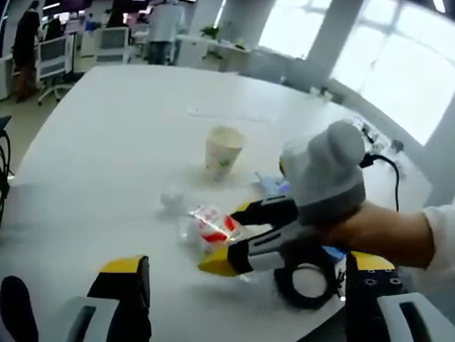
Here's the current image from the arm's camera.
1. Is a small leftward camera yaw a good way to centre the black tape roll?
no
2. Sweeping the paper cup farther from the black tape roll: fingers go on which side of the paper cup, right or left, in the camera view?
right
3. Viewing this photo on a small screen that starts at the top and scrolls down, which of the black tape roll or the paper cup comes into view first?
the paper cup
